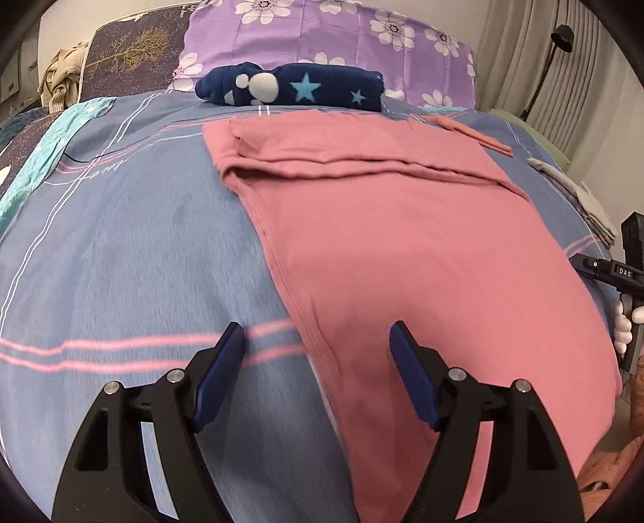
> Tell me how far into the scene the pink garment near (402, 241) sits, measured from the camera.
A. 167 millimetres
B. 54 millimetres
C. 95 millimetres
A.
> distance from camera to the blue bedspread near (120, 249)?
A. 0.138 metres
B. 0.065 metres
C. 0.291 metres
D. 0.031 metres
A.
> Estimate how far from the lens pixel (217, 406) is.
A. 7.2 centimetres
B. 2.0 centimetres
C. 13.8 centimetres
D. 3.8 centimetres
A.
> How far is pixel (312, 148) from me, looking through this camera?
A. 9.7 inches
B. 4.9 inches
A.
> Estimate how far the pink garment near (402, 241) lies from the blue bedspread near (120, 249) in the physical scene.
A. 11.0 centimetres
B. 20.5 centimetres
B.
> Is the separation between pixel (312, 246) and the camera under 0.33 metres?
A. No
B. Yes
B.
